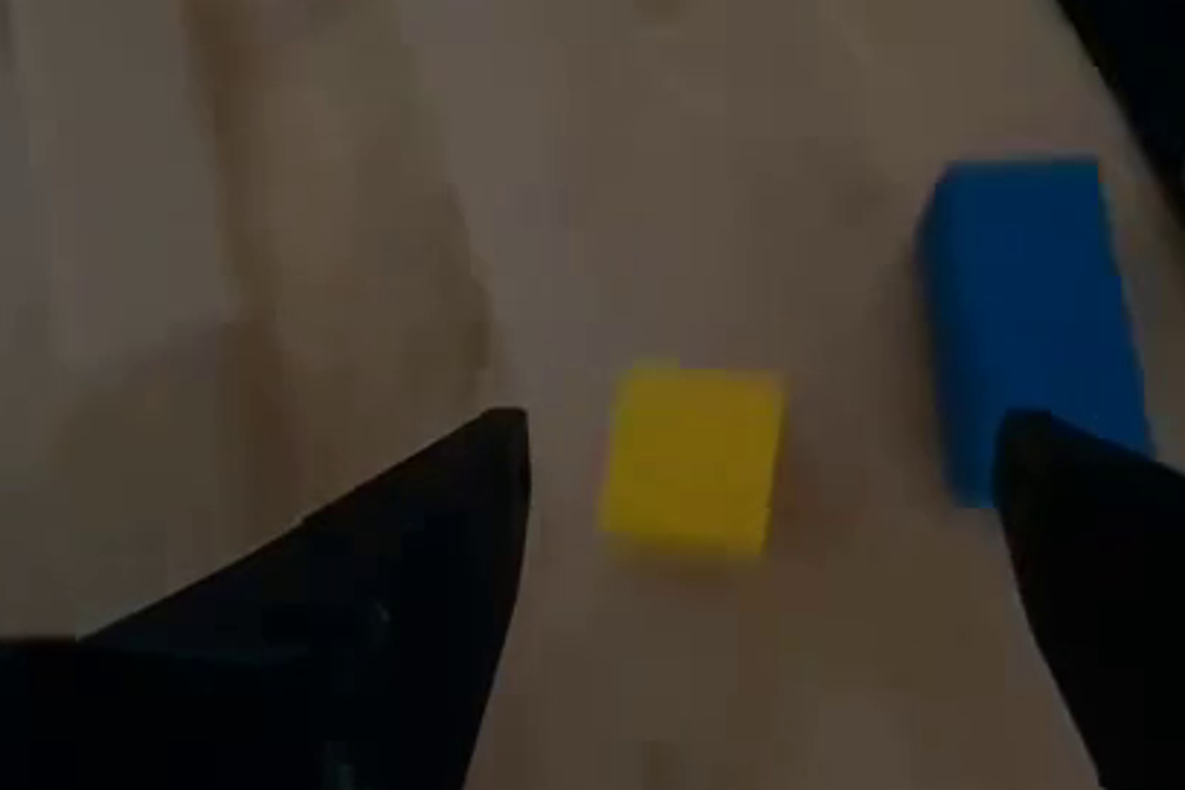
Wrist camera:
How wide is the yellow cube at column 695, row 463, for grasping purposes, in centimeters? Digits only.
2.9
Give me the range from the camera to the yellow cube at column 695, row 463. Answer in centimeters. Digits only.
16.2
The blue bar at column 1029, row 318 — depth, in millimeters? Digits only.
169
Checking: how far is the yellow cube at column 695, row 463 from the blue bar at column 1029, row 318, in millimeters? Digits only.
65
